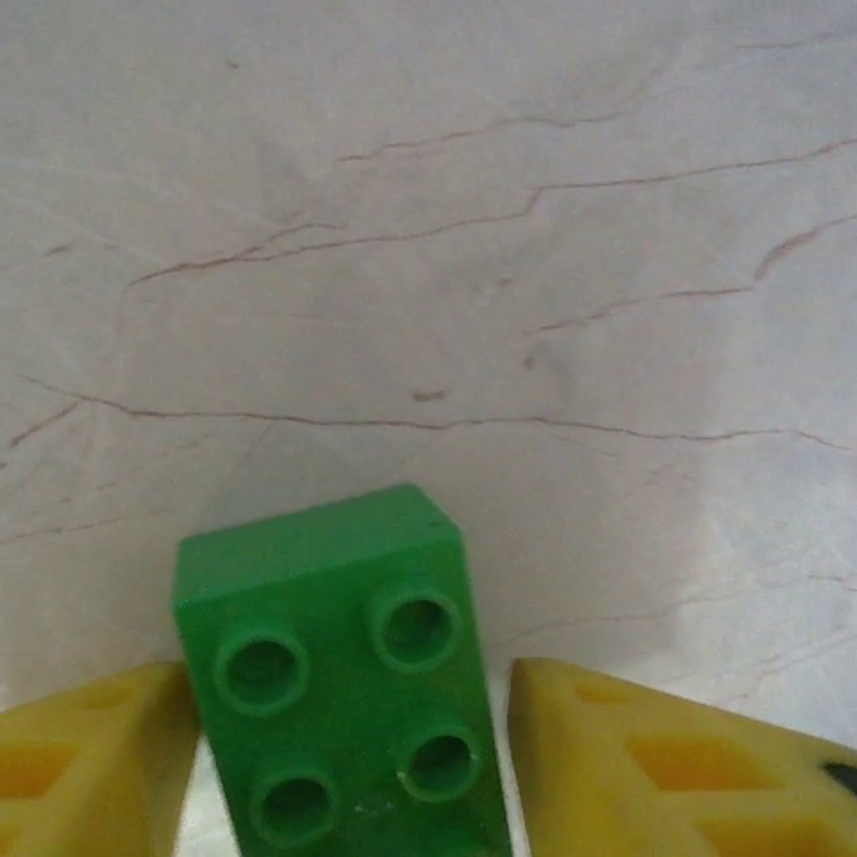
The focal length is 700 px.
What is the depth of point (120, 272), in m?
0.081
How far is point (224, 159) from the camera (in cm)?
8.1
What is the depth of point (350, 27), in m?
0.080
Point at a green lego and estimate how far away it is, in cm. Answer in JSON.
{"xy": [325, 620], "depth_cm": 7.3}
